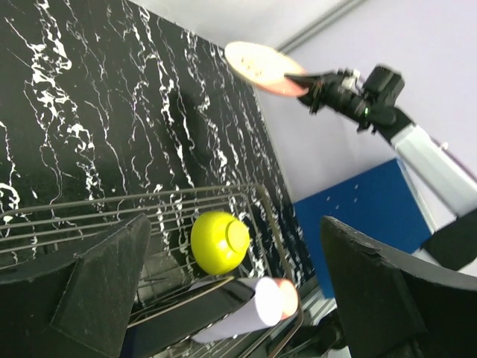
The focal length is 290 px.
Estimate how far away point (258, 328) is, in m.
0.373
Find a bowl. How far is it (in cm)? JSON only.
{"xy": [218, 241], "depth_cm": 46.4}
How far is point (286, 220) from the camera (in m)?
0.796
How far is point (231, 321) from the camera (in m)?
0.377
